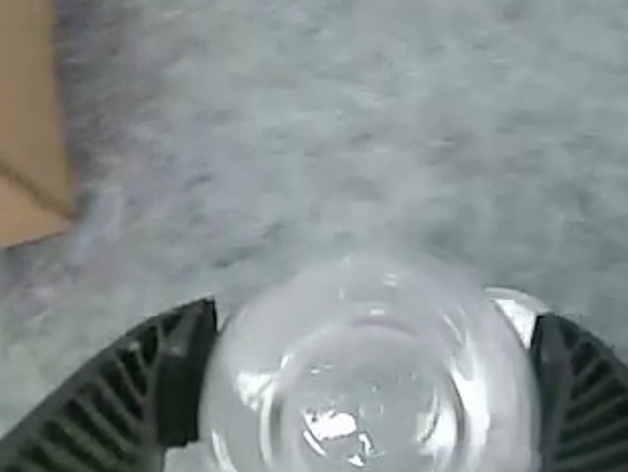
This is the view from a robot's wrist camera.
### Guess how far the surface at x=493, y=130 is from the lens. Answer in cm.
25.3 cm.

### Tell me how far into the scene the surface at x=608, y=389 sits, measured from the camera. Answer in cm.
Maybe 11.4 cm.

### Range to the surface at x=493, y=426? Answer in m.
Its depth is about 0.119 m.

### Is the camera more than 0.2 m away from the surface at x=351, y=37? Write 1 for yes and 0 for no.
1

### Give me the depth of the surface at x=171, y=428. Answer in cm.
About 11.9 cm.

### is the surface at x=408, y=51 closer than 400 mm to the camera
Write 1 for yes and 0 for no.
1

